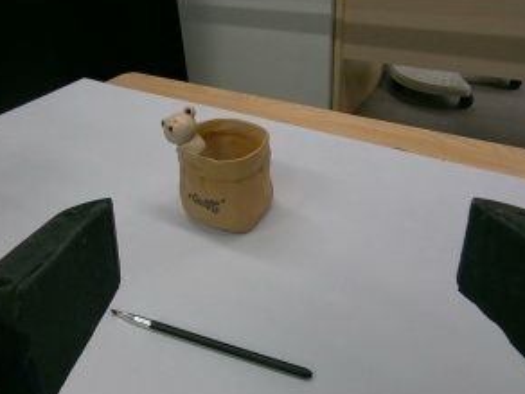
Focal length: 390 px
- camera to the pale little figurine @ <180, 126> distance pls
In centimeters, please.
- ~30.4 centimeters
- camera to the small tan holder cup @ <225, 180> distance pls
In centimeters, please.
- ~30.9 centimeters
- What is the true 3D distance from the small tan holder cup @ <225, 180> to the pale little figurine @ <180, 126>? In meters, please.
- ~0.055 meters
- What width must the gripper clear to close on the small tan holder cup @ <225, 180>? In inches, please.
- ~2.9 inches
